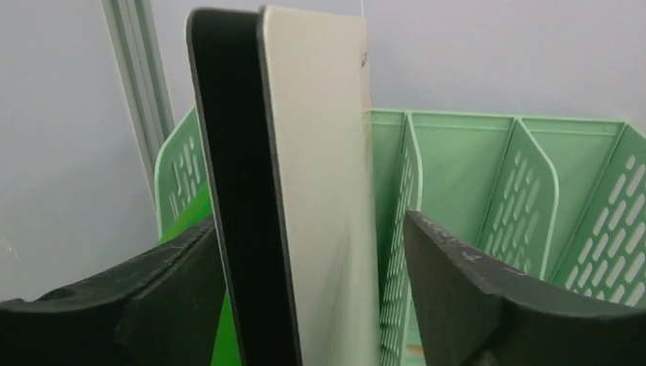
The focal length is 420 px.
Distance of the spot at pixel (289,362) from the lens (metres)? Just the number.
0.103
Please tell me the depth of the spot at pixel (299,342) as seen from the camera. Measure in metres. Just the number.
0.103
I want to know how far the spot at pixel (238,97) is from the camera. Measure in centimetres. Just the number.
8.0
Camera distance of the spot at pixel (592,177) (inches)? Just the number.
12.8
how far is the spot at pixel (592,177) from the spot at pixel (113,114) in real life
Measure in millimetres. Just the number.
436
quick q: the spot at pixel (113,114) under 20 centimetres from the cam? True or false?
False.
